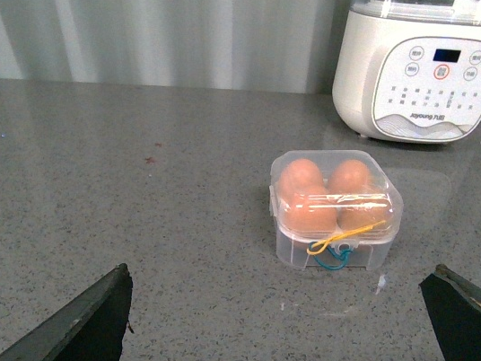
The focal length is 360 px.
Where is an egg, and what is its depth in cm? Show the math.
Location: (350, 178)
Edges: (329, 176), (370, 176)
Size in pixels = 370 - 329 = 41 px
Actual size ~ 3.5 cm
Distance from the camera = focal length * actual size / size in pixels = 360 * 3.5 / 41 = 30.7 cm
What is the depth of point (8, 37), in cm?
69.4
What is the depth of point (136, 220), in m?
0.341
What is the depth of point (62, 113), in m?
0.590
